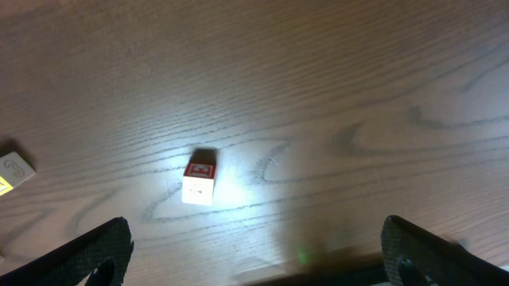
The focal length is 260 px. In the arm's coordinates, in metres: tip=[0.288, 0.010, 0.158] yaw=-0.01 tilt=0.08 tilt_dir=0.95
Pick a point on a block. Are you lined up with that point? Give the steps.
Block: at (200, 171)
Where the gripper would land: (245, 115)
Error right in the picture ~ -0.044 m
Error up in the picture ~ -0.053 m
Picture right, in the arm's axes = (cos(yaw), sin(yaw)) = (cos(-0.01), sin(-0.01)) = (1.000, -0.010)
Picture up, in the arm's axes = (-sin(yaw), cos(yaw)) = (0.010, 1.000)
Move = error right * picture right + error up * picture up = -0.044 * (1.000, -0.010) + (-0.053) * (0.010, 1.000) = (-0.045, -0.053) m
New position = tip + move = (0.288, 0.010) + (-0.045, -0.053) = (0.243, -0.043) m
Distance to move = sqrt((-0.045)**2 + (-0.053)**2) = 0.070 m
Lined up (within 0.02 m)? 0.070 >= 0.02, so no
